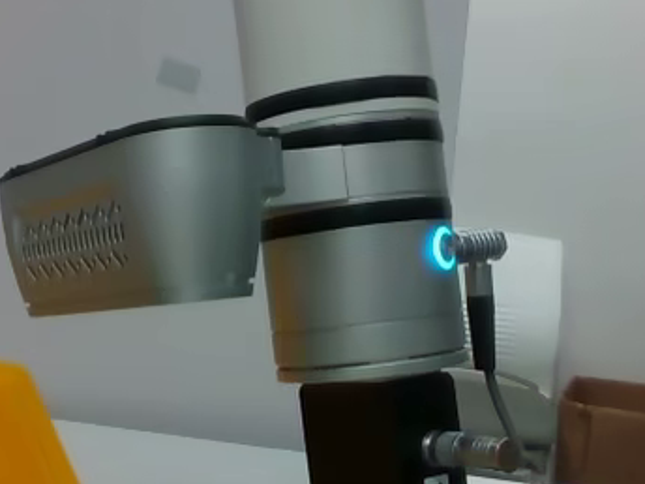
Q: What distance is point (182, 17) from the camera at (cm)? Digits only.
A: 83.1
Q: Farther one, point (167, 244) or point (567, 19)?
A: point (567, 19)
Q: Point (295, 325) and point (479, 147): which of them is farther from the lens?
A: point (479, 147)
